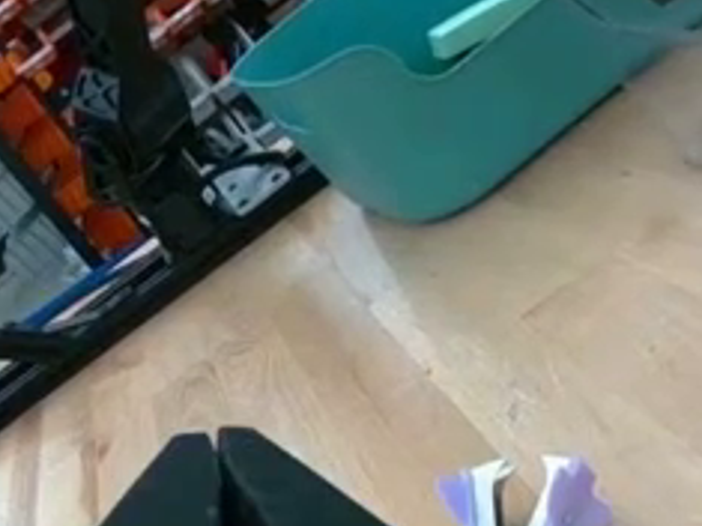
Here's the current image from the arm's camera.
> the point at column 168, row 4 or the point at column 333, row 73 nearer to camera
The point at column 333, row 73, it seems.
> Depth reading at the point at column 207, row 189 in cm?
About 73.8 centimetres from the camera.
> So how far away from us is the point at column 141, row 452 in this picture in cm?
I'd say 55.7 centimetres.
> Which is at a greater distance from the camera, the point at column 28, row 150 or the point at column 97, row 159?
The point at column 28, row 150.
